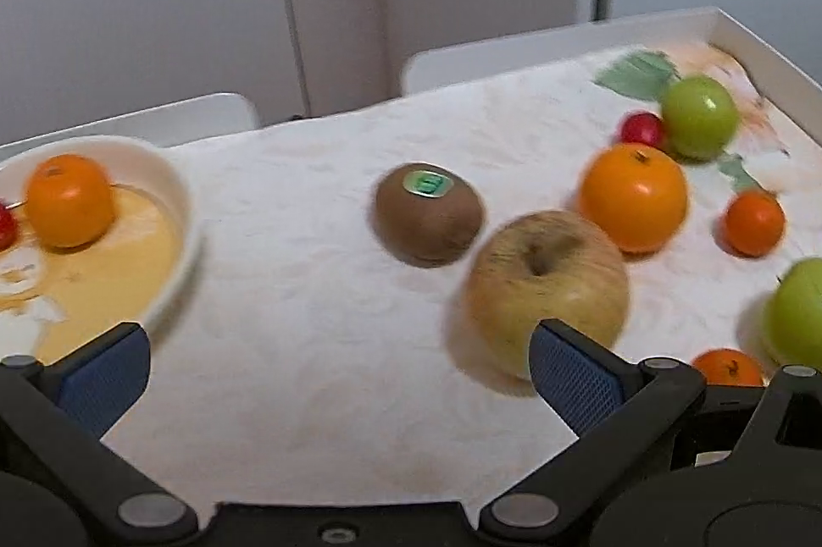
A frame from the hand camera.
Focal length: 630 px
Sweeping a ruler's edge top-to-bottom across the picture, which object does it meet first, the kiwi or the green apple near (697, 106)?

the green apple

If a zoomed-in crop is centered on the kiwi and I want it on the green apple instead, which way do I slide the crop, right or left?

right

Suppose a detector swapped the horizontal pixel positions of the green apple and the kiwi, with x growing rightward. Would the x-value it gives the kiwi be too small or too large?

too large

